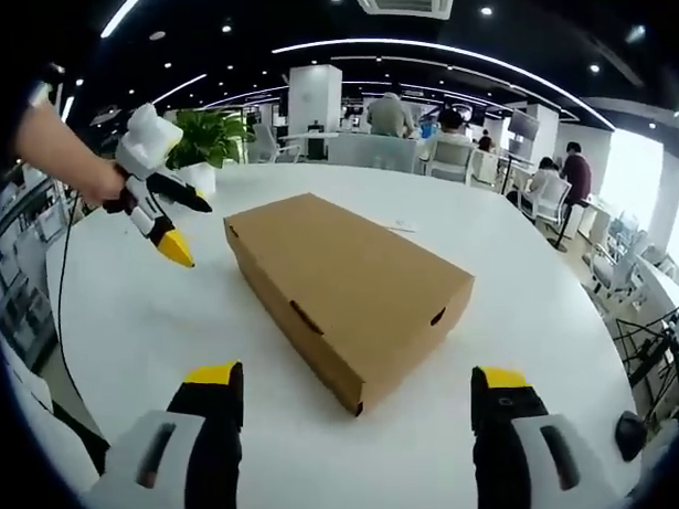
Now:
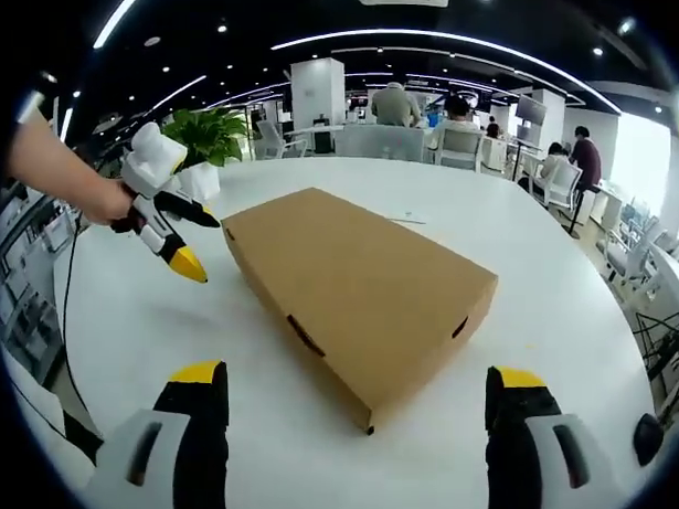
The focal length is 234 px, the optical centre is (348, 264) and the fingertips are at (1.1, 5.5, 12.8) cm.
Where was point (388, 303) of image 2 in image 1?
[378, 293]
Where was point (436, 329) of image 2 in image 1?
[419, 316]
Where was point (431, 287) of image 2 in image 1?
[415, 282]
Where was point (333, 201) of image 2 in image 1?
[329, 207]
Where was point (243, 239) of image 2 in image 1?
[246, 236]
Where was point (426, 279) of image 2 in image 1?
[411, 275]
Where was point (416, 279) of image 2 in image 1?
[403, 275]
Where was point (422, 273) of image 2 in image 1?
[408, 270]
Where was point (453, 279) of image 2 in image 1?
[434, 277]
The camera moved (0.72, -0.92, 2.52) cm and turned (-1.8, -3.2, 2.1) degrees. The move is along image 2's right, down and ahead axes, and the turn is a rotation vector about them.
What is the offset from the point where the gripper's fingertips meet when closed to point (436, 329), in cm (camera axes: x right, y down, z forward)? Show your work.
Same point in image 1: (419, 316)
Lens distortion: too large to triangulate
Depth ~ 13.4 cm
Right of the camera ~ 5.5 cm
Down from the camera ~ 4.0 cm
Offset = (right, down, depth) - fingertips = (5.5, 4.0, 13.4) - (1.1, 5.5, 12.8) = (4.4, -1.5, 0.6) cm
Between the fingers? maybe
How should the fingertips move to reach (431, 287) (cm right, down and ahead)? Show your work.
Same point in image 1: (415, 282)
Lens distortion: small
Without the rotation = (415, 282) rotated by (1.8, 3.2, -2.1) degrees = (430, 272)
Shift in y = 272 - 287 = -15 px
Pixels from centre = 272 - 264 = 8 px
Depth = (focal length * move down - pixels from centre * move ahead) / shift = (234 * (-0.92) - 8 * 2.52) / (-15) = (-215.28 - 20.16) / (-15) = -235.44 / (-15) = 15.7 cm
Right of the camera ~ 5.8 cm
Down from the camera ~ 1.6 cm
Offset = (right, down, depth) - fingertips = (5.8, 1.6, 15.7) - (1.1, 5.5, 12.8) = (4.7, -3.9, 2.9) cm
Between the fingers? no
